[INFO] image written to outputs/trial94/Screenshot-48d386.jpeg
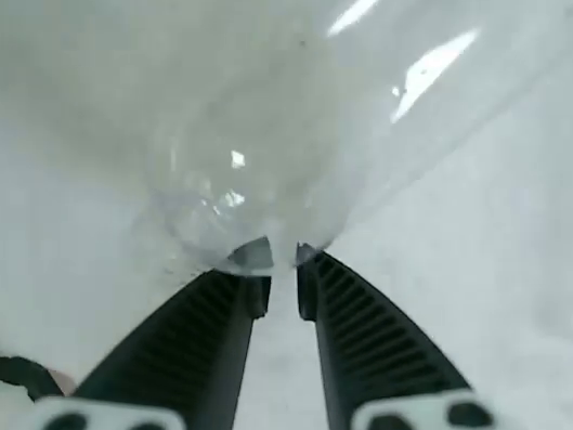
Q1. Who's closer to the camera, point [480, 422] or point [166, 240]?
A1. Point [480, 422].

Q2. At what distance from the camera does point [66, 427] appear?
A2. 7.5 cm.

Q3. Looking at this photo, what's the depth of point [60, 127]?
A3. 12.5 cm.

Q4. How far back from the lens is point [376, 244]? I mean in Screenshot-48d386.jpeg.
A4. 12.9 cm.

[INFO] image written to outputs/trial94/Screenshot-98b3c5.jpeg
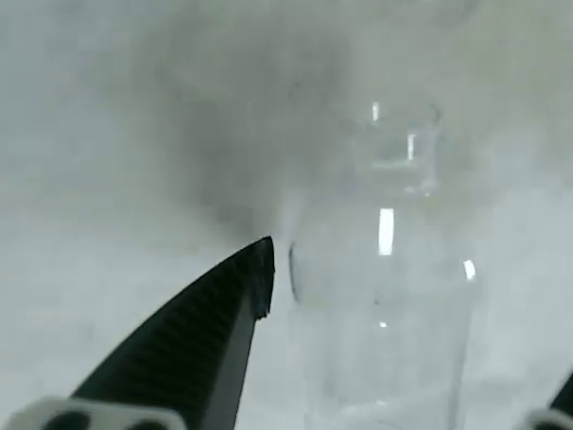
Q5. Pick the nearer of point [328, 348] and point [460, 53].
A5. Point [460, 53].

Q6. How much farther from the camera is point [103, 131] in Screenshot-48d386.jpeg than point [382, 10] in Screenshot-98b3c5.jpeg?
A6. 2.1 cm.

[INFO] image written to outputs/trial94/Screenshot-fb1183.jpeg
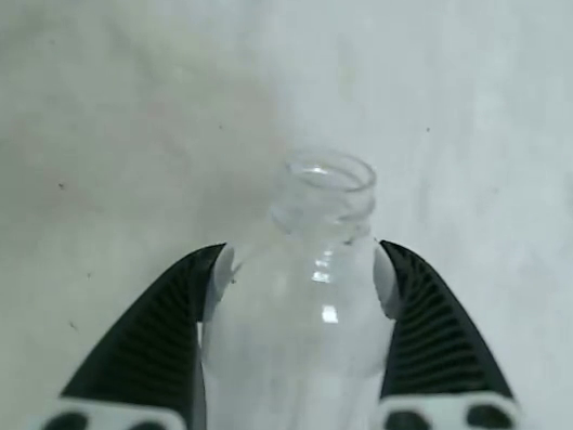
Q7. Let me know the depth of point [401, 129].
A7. 12.3 cm.

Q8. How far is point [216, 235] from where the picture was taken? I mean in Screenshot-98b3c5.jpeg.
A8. 12.7 cm.

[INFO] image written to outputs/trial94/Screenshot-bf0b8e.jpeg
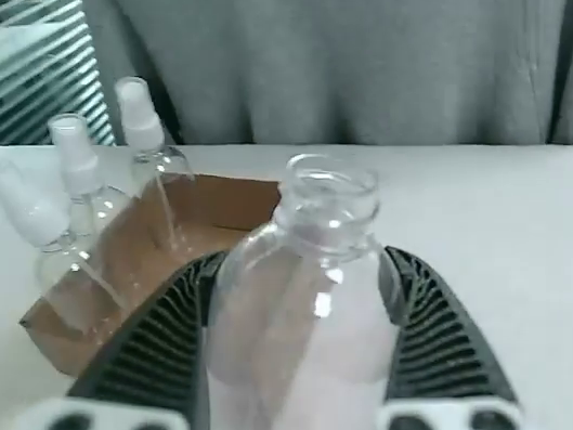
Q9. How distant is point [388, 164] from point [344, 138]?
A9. 5.2 cm.

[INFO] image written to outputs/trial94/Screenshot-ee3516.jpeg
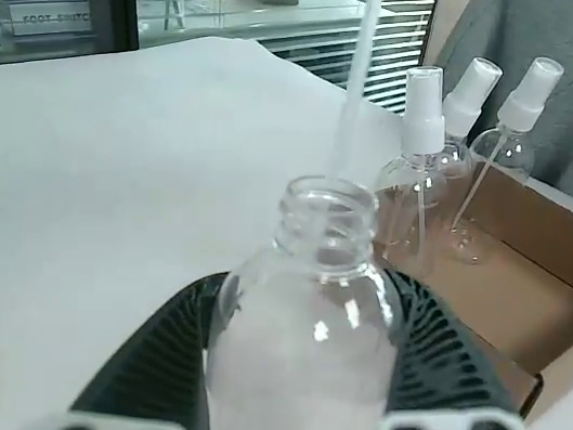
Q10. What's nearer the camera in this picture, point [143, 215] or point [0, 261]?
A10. Point [0, 261].

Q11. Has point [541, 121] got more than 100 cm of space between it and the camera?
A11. No.

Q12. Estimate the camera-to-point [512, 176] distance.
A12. 33.0 cm.

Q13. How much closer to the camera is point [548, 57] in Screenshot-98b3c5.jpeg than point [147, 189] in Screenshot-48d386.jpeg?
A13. 2.1 cm.

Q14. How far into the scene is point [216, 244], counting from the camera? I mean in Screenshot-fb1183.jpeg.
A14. 13.5 cm.

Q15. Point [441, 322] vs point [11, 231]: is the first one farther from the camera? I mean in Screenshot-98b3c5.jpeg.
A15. Yes.

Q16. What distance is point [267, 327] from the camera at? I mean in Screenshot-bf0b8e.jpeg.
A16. 11.4 cm.

